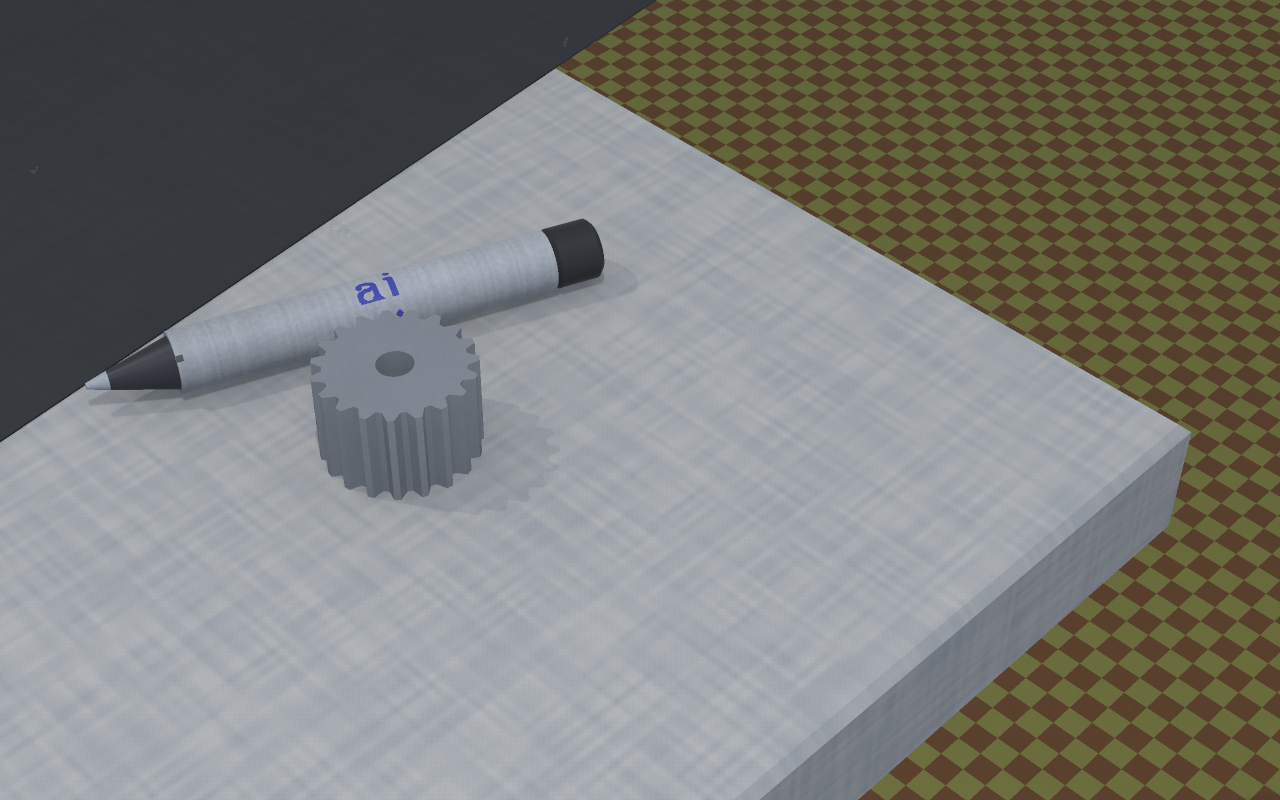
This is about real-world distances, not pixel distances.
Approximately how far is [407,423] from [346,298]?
0.044 m

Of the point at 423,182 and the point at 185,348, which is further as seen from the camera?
the point at 423,182

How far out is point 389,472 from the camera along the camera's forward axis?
1.279 ft

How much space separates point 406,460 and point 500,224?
0.082 meters

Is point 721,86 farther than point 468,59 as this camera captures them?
Yes

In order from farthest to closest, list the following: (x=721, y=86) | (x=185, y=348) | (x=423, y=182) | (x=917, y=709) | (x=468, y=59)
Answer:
(x=721, y=86) → (x=468, y=59) → (x=423, y=182) → (x=185, y=348) → (x=917, y=709)

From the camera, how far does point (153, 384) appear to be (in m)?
0.408

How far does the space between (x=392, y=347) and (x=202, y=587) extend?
2.20 inches

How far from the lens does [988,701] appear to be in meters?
1.358

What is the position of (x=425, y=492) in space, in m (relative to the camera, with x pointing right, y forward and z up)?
(-0.039, 0.393, -0.017)

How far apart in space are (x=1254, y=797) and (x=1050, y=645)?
16.2cm

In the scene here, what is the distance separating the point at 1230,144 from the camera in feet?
5.936

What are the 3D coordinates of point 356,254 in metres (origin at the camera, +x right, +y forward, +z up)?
(-0.059, 0.447, 0.030)

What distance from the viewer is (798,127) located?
5.981ft

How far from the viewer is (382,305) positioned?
418 millimetres

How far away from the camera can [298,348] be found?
41.4 cm

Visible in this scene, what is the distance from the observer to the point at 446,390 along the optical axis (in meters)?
0.386
